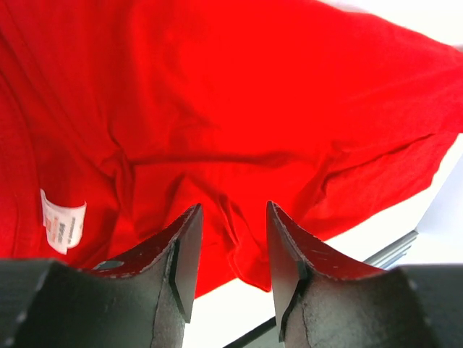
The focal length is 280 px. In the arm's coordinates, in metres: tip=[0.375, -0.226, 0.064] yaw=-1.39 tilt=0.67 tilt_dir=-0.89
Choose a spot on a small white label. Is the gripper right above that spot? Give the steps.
Small white label: at (63, 222)
Where the gripper would land: (198, 179)
Offset right in the picture ≈ -0.075 m
Offset up in the picture ≈ 0.008 m (measured in the arm's xy plane; from this camera angle, the point appears below the landing spot)
Picture right, in the arm's axes = (cos(yaw), sin(yaw)) = (cos(-1.39), sin(-1.39)) = (0.180, -0.984)
Picture up, in the arm's axes = (-sin(yaw), cos(yaw)) = (0.984, 0.180)
Move = offset right × picture right + offset up × picture up = -0.075 × (0.180, -0.984) + 0.008 × (0.984, 0.180) = (-0.006, 0.075) m
Target = tip + move = (0.375, -0.226) + (-0.006, 0.075) = (0.369, -0.151) m
Distance to move = √((-0.006)² + 0.075²) = 0.075 m
Lined up (within 0.02 m)? 0.075 ≥ 0.02, so no
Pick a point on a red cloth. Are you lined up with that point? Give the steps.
Red cloth: at (147, 109)
Where the gripper would land: (198, 179)
Offset right in the picture ≈ -0.023 m
Offset up in the picture ≈ 0.050 m
Picture right, in the arm's axes = (cos(yaw), sin(yaw)) = (cos(-1.39), sin(-1.39)) = (0.180, -0.984)
Picture up, in the arm's axes = (-sin(yaw), cos(yaw)) = (0.984, 0.180)
Move = offset right × picture right + offset up × picture up = -0.023 × (0.180, -0.984) + 0.050 × (0.984, 0.180) = (0.045, 0.032) m
Target = tip + move = (0.375, -0.226) + (0.045, 0.032) = (0.420, -0.194) m
Distance to move = √(0.045² + 0.032²) = 0.055 m
Lined up (within 0.02 m)? 0.055 ≥ 0.02, so no
